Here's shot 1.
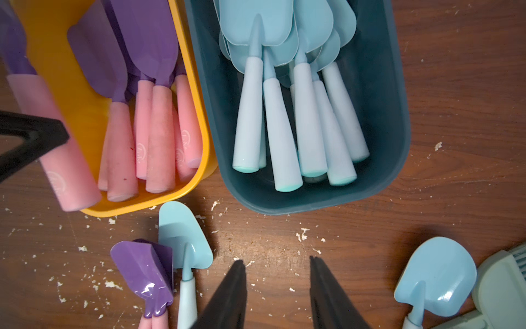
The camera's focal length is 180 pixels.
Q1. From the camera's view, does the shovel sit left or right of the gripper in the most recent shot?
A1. left

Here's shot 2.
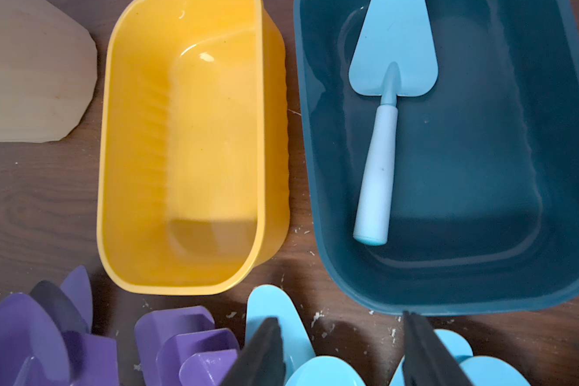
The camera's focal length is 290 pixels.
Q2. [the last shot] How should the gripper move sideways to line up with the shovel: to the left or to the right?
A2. right

